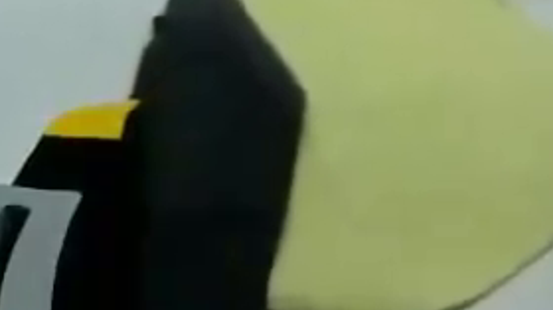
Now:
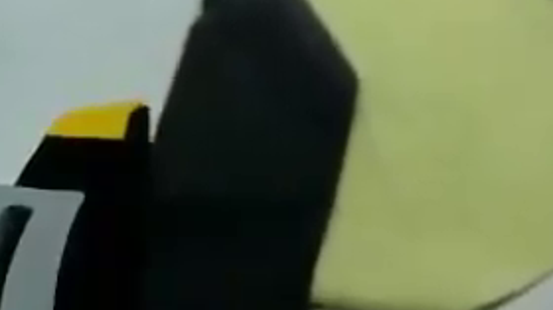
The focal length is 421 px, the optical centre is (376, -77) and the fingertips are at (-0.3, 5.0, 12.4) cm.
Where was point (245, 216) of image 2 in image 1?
[202, 229]
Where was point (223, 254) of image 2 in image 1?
[183, 266]
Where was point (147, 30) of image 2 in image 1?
[104, 52]
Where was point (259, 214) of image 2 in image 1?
[215, 227]
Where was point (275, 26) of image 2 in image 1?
[223, 48]
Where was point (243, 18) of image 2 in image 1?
[192, 42]
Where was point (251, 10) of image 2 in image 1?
[200, 34]
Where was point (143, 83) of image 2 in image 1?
[112, 95]
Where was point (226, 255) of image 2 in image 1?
[186, 267]
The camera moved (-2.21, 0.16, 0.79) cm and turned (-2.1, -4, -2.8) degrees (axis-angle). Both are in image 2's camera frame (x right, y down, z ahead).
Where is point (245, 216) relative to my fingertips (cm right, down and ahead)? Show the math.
In image 1: (202, 229)
Lens distortion: too large to triangulate
Depth by eye ≈ 16.2 cm
Right of the camera ≈ -6.4 cm
Down from the camera ≈ 14.4 cm
Offset = (right, down, depth) − fingertips = (-6.4, 14.4, 16.2) − (-0.3, 5.0, 12.4) = (-6.1, 9.4, 3.8) cm
Between the fingers? no
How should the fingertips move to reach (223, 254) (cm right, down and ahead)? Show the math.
In image 1: (183, 266)
Lens distortion: too large to triangulate
Depth by eye ≈ 14.0 cm
Right of the camera ≈ -7.2 cm
Down from the camera ≈ 15.4 cm
Offset = (right, down, depth) − fingertips = (-7.2, 15.4, 14.0) − (-0.3, 5.0, 12.4) = (-6.9, 10.4, 1.6) cm
Between the fingers? no
